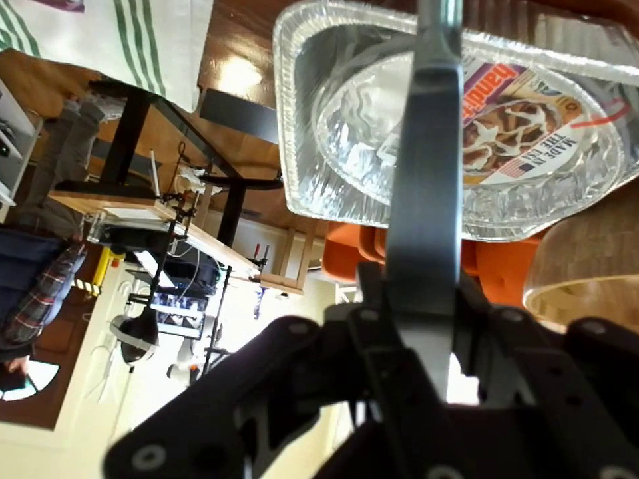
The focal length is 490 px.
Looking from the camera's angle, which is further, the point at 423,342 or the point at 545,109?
the point at 545,109

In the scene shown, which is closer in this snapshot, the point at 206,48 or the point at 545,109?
the point at 545,109

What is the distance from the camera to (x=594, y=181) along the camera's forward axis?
36.4 centimetres

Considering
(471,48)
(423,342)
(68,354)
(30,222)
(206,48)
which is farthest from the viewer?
(68,354)

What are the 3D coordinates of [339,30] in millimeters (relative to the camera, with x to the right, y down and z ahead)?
(14, -139, 326)

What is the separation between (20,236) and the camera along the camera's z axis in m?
2.787

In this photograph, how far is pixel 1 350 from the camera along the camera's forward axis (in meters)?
2.791

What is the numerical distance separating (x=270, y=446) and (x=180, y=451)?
0.028 meters

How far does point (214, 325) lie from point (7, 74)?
5.839ft

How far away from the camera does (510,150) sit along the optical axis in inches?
15.80

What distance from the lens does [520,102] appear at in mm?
349

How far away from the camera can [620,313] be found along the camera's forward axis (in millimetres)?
543

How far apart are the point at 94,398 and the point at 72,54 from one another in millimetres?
3567

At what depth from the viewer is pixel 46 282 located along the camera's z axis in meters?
2.799

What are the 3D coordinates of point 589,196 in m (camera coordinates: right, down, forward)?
(0.208, -0.033, 0.376)

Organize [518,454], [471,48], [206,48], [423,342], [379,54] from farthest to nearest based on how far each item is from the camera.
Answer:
[206,48] > [379,54] > [471,48] > [423,342] > [518,454]

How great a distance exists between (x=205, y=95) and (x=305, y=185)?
0.156 m

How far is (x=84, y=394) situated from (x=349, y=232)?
2.333 m

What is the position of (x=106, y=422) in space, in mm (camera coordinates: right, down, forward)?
(-1512, 1301, 3473)

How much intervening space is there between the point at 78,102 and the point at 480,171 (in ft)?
9.536

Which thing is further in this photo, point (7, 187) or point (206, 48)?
point (7, 187)

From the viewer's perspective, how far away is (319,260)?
3.411 m

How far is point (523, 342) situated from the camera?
11.1cm
